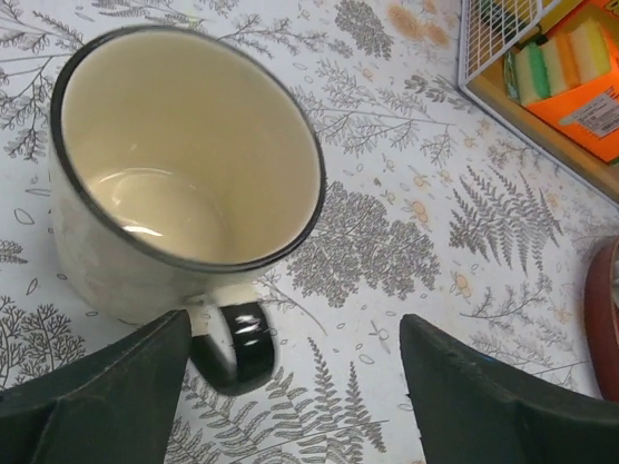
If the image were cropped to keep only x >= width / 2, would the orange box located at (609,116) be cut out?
no
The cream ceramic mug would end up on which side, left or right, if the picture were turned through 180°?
right
